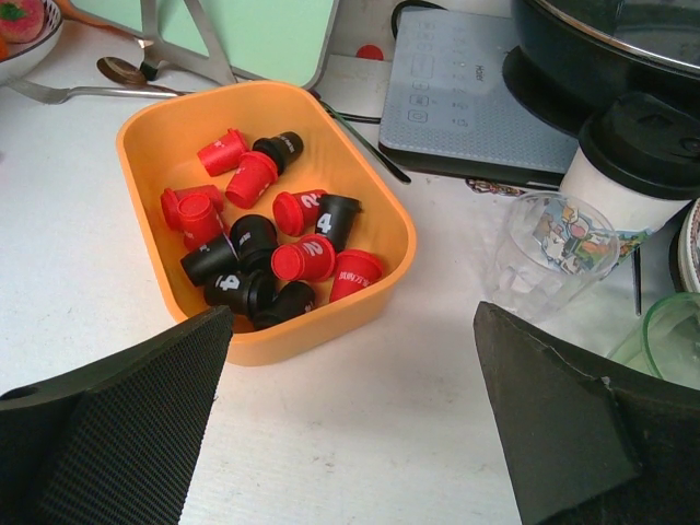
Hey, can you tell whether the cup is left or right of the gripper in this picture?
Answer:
right
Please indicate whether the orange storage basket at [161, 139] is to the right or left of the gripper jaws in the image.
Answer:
left
